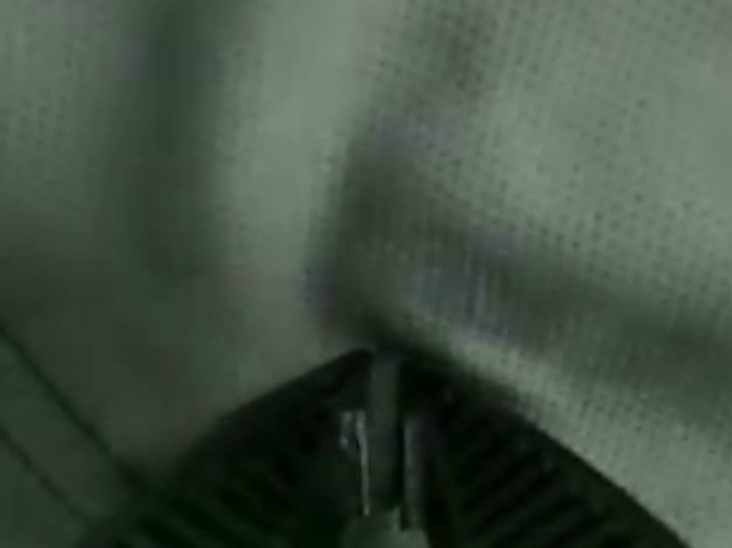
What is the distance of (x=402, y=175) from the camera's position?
0.373ft

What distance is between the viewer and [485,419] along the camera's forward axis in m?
0.108

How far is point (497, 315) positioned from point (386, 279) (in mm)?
13

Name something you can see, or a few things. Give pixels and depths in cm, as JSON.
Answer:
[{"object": "dark shirt", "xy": [523, 20], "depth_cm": 10.8}]

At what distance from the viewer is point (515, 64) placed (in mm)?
109

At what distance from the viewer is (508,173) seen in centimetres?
11.1

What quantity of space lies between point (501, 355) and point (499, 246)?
1.4 centimetres

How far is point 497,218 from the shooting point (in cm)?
11.3

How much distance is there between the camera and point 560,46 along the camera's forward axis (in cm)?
10.8

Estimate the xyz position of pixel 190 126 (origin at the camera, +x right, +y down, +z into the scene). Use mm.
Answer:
(-19, -16, 115)

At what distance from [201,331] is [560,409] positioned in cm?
4.3

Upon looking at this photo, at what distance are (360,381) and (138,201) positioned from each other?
0.032 meters

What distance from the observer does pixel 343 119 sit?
0.372 ft

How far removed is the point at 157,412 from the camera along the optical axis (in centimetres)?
13.0

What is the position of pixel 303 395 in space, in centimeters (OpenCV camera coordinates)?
(-0.6, 1.3, 11.2)
